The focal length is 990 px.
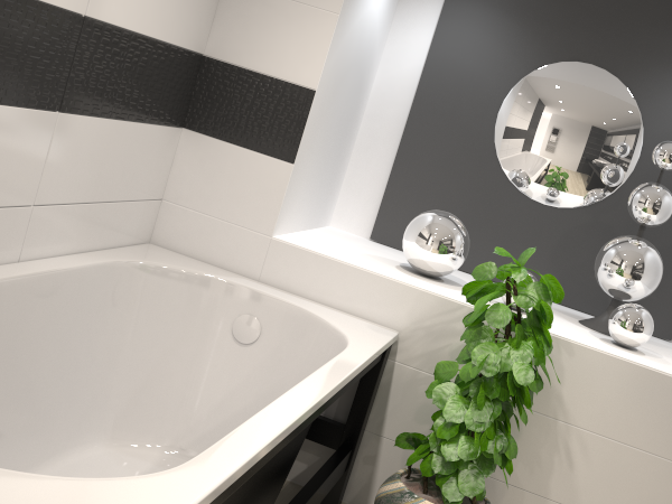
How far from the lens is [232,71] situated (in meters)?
3.65

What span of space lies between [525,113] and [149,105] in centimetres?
164

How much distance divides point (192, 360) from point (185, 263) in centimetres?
34

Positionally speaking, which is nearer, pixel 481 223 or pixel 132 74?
pixel 132 74

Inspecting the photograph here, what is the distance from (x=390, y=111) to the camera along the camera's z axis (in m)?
4.37

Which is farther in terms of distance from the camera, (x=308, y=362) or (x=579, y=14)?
(x=579, y=14)

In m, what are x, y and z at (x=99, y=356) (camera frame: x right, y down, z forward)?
(-0.79, 0.35, 3.33)

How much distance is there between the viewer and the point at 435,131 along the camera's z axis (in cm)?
430

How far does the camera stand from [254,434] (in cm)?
210

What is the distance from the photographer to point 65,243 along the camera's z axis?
10.3ft

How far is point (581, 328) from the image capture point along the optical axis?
3.75 metres

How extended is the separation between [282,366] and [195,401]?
349mm

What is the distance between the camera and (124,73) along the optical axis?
3142 millimetres

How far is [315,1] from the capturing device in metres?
3.55

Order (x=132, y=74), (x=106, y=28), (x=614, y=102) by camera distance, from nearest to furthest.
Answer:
(x=106, y=28)
(x=132, y=74)
(x=614, y=102)

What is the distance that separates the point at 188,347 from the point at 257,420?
140 centimetres

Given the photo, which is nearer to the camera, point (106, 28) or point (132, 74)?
point (106, 28)

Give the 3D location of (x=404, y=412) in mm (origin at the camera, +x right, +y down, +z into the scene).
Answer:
(249, 580, 3584)

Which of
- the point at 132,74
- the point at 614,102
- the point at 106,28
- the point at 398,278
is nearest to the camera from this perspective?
the point at 106,28

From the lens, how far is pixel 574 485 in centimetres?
345

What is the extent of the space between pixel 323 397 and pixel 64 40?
47.6 inches

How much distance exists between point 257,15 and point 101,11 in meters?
0.84

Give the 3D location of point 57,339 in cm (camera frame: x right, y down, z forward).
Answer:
(-85, 27, 305)
